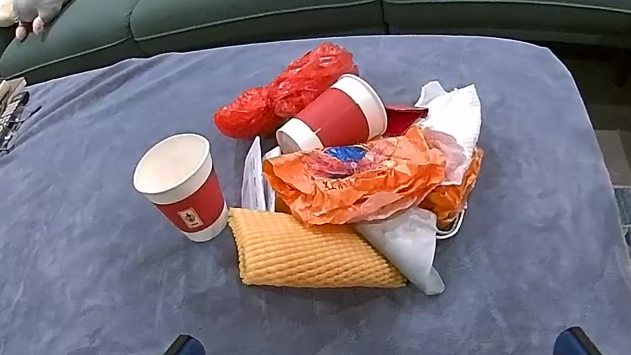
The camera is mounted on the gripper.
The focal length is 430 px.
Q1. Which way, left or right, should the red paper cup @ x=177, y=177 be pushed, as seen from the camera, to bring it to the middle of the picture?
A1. right

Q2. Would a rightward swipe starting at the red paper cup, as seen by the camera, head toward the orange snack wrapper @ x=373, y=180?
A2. yes

